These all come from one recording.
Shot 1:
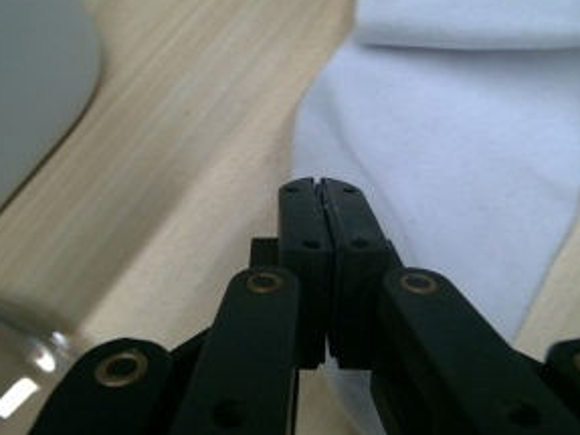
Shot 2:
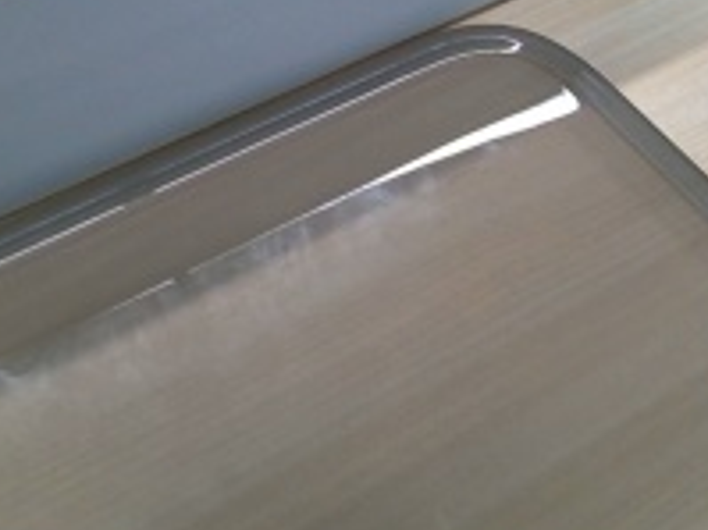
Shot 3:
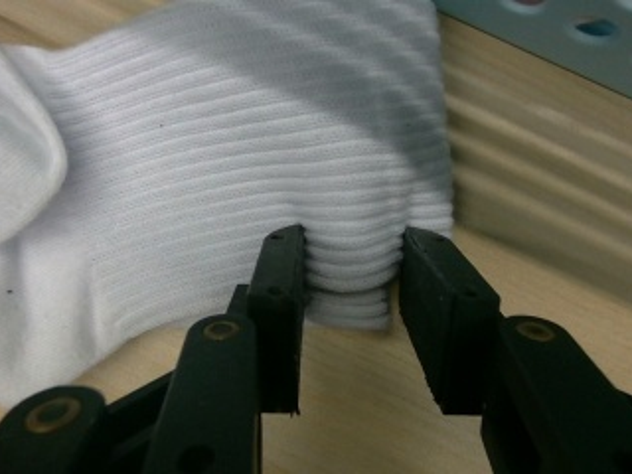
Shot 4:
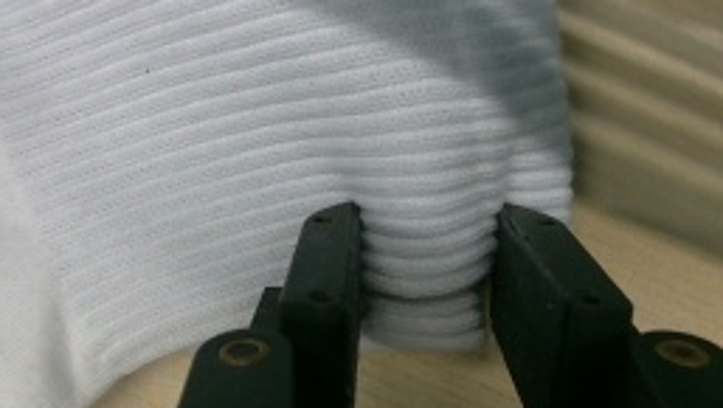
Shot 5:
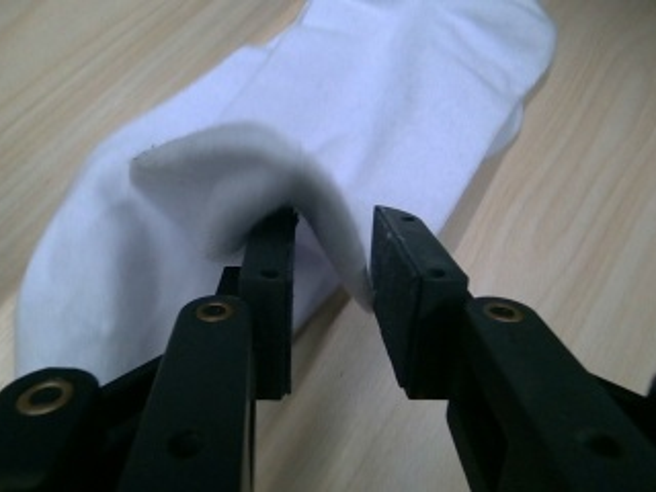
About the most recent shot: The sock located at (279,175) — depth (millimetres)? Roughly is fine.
99
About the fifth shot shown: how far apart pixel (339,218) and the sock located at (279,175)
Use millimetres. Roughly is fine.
17
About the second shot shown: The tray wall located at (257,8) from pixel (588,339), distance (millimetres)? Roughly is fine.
110
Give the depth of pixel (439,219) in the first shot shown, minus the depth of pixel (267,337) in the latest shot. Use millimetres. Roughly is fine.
45
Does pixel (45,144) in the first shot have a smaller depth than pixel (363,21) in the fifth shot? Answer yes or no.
yes
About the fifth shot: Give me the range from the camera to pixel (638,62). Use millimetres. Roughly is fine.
190
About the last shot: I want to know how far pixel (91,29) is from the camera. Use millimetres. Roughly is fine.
150
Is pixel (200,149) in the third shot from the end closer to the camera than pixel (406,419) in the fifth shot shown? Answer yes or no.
yes
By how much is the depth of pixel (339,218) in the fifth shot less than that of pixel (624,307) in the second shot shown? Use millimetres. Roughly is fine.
91
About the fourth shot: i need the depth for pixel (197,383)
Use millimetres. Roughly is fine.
60
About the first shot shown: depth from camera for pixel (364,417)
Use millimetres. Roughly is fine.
97
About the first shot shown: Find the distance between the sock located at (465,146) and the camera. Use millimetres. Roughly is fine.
128
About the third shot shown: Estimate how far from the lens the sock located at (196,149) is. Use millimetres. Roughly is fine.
89
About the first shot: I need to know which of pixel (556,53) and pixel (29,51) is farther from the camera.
pixel (556,53)
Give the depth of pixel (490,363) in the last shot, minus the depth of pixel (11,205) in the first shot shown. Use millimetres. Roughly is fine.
-69
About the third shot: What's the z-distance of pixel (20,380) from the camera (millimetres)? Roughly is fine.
101
